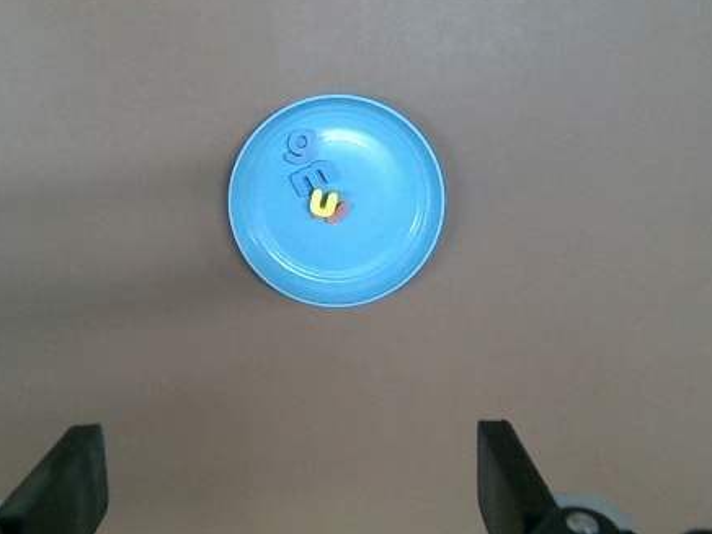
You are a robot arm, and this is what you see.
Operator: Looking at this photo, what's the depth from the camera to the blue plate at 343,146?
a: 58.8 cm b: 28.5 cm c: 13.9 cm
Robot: a
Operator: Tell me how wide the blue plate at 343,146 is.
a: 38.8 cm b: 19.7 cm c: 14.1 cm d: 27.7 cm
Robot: b
